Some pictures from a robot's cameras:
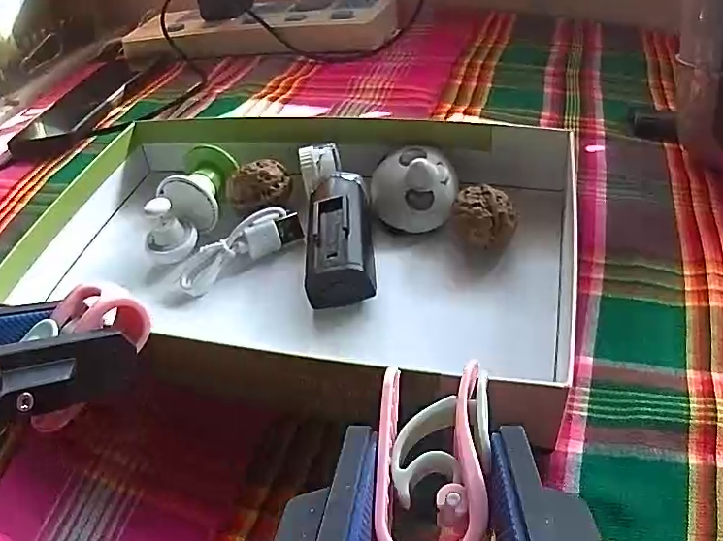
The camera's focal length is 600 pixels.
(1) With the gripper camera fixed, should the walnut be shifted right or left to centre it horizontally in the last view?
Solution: Left.
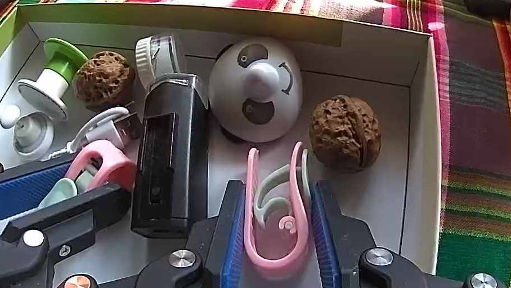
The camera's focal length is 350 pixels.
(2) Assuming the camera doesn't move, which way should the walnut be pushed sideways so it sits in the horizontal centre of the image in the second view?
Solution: Left.
